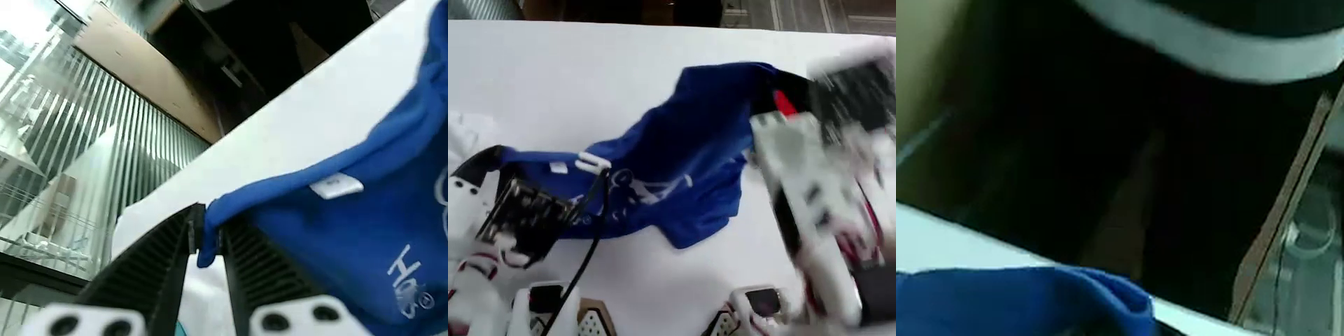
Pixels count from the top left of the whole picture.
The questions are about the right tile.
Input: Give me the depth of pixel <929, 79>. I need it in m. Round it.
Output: 1.84 meters.
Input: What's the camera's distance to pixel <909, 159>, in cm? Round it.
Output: 180 centimeters.
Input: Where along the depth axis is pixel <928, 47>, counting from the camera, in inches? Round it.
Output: 71 inches.
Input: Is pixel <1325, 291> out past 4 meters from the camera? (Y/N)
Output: N.
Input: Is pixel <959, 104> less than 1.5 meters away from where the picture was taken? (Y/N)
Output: N.
